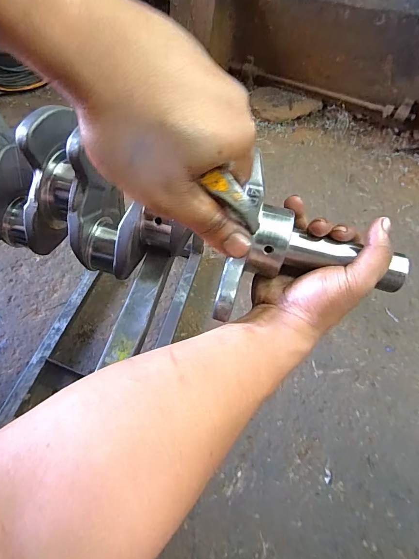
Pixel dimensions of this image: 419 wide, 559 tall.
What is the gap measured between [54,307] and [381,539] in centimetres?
65.4

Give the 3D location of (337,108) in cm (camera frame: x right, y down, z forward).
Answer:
(46.7, -66.5, 126.4)

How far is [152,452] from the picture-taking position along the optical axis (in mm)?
168

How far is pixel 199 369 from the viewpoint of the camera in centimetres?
21.6

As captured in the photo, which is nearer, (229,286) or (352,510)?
(229,286)

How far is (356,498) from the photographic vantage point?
559 millimetres

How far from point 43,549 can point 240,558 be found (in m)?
0.454

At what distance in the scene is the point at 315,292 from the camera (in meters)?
0.281

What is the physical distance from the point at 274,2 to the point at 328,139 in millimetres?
519

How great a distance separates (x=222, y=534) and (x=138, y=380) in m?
0.427

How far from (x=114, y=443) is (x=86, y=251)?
0.214m

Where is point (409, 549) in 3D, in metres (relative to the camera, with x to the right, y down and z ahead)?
(0.257, 0.357, 0.532)

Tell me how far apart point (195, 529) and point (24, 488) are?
0.445 m

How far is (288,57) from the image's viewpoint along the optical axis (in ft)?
4.020

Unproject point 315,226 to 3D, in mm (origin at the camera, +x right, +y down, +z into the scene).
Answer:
(85, -49, 290)

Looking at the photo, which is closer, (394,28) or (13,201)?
(13,201)

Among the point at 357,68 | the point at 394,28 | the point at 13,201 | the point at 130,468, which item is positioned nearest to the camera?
the point at 130,468

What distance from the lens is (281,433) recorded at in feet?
1.953

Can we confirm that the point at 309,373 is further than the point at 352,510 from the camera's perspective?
Yes

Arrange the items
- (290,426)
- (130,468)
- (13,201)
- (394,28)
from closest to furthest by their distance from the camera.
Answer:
(130,468)
(13,201)
(290,426)
(394,28)

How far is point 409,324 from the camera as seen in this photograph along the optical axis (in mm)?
755

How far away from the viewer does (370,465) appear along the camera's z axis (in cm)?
59.2

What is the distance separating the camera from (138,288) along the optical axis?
306mm
